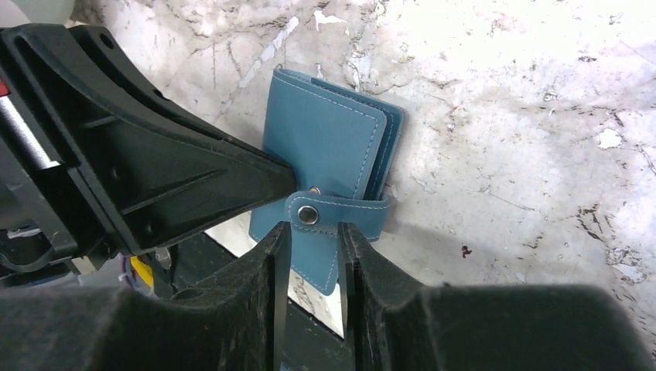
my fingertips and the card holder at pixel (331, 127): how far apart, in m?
0.048 meters

